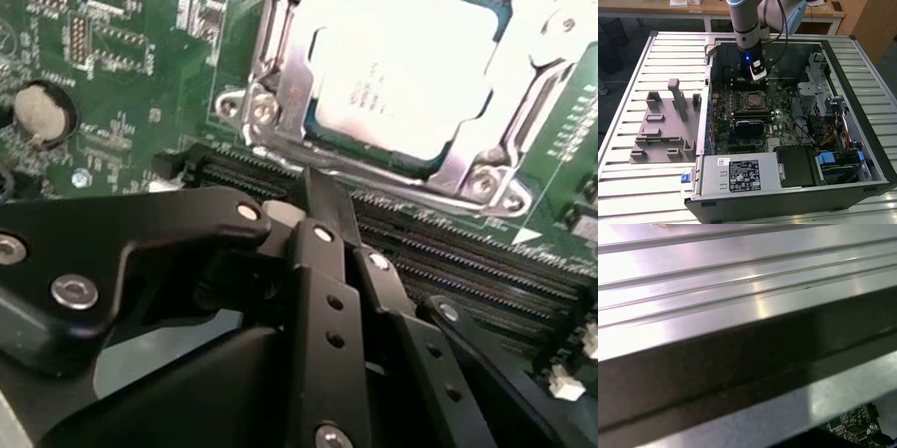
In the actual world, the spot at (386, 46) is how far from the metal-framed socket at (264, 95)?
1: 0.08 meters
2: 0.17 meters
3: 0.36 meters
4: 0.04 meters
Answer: 4
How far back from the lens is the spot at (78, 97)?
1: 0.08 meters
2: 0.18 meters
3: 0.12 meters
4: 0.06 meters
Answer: 2
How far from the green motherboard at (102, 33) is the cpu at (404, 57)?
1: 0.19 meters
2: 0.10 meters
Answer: 2
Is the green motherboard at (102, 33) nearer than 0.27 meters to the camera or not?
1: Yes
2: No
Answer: 1
